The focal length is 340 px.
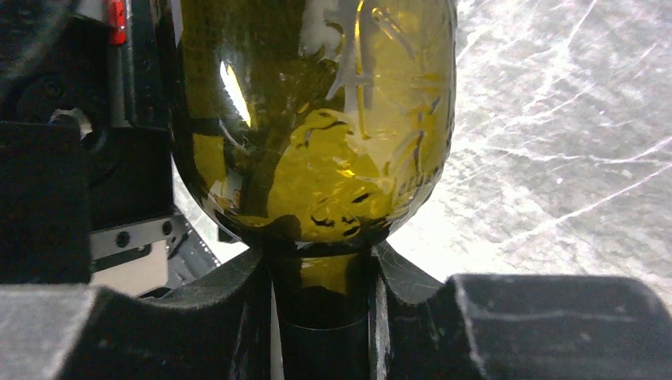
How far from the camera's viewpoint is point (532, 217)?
0.339 m

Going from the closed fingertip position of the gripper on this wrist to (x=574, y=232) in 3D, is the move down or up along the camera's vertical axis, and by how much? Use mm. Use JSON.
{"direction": "down", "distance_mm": 23}

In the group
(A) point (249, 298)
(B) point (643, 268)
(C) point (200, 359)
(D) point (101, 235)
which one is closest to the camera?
(C) point (200, 359)

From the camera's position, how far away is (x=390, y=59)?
0.065 meters

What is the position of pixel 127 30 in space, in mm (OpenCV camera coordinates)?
(-73, -54, 116)

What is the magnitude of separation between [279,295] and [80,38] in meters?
0.106

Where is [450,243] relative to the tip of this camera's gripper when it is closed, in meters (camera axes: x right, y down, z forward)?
(0.121, 0.040, 0.215)

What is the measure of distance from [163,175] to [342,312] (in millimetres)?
100

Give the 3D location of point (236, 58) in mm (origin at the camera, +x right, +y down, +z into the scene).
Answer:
(-19, -24, 63)

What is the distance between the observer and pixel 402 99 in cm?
6.8

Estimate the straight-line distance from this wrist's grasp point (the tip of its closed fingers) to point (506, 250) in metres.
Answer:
0.263

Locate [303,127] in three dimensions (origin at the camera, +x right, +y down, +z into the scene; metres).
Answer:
(-0.007, -0.011, 0.065)

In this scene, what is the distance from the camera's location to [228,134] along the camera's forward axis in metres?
0.068

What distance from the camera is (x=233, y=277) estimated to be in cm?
8.5

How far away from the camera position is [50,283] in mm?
95

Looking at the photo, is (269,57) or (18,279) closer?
(269,57)

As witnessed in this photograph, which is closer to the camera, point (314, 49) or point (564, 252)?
point (314, 49)

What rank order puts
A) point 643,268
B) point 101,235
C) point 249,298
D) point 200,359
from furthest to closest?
point 643,268, point 101,235, point 249,298, point 200,359

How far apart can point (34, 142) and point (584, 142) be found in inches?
15.66

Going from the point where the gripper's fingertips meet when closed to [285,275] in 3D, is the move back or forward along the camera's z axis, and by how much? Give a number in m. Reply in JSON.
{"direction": "back", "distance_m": 0.051}

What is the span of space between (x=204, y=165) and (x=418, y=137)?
0.046 meters

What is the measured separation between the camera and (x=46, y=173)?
0.093 m

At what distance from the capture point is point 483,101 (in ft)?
1.204

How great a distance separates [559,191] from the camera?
1.092ft

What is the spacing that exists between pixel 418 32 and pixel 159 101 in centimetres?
10.5

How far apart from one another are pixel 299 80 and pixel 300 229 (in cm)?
3.1

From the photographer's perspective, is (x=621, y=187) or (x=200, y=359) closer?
(x=200, y=359)
